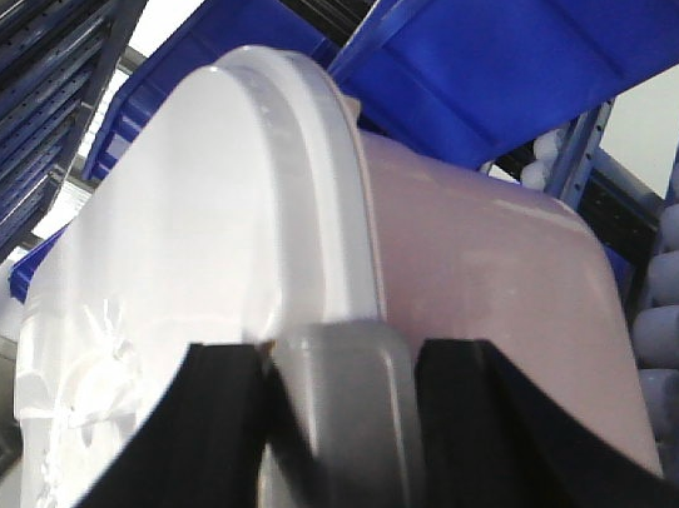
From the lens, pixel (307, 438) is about 9.7 cm away.
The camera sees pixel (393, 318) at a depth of 14.8 cm.
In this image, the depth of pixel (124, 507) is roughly 7.2 cm.
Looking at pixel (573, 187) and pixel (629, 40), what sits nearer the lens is pixel (629, 40).
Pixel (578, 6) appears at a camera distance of 41.7 cm.
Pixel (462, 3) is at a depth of 44.9 cm.
